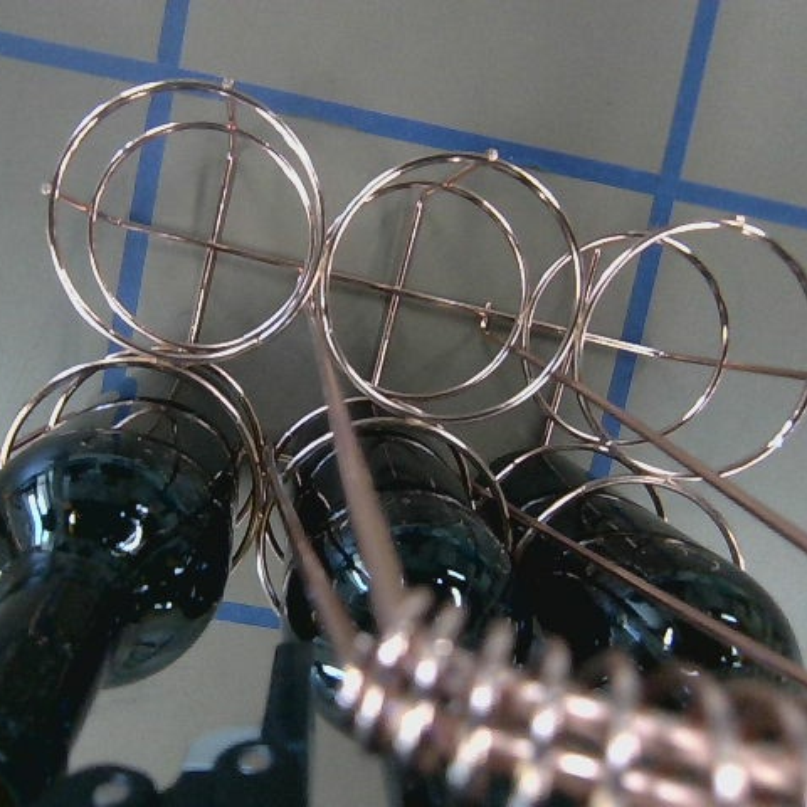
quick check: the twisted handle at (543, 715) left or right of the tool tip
Right.
